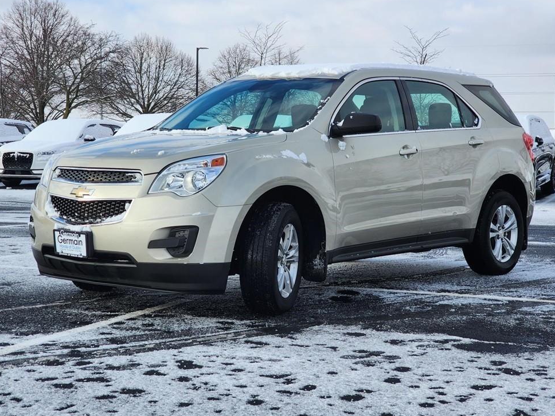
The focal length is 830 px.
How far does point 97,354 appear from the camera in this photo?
14.9ft

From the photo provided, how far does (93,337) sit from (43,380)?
3.15ft

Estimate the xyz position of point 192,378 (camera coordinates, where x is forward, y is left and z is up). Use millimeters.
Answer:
(4099, 416, -839)

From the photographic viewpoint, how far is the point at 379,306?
612cm

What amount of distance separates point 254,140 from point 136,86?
56.1 meters

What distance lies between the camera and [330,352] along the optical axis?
4.69 m

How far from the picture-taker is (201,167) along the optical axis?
530 centimetres

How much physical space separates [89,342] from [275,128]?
214 centimetres

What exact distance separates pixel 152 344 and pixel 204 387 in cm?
95

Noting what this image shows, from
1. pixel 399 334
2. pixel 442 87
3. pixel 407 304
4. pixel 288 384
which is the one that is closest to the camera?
pixel 288 384

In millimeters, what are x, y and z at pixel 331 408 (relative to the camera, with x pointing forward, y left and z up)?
(3658, -237, -881)

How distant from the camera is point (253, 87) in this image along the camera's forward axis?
6.79 m

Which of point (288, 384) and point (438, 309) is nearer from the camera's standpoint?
point (288, 384)

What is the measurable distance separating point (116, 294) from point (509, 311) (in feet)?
9.84

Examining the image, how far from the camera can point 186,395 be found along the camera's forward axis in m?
3.83

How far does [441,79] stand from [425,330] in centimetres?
295

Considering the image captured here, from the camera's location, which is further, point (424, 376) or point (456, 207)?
point (456, 207)

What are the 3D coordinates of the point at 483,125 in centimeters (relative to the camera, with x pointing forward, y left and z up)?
(755, -186, 74)

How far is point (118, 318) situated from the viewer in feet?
18.4

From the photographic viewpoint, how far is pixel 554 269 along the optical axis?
814cm

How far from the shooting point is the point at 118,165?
5.37m

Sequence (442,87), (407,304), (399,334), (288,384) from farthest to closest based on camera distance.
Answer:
(442,87), (407,304), (399,334), (288,384)

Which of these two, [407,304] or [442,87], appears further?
[442,87]
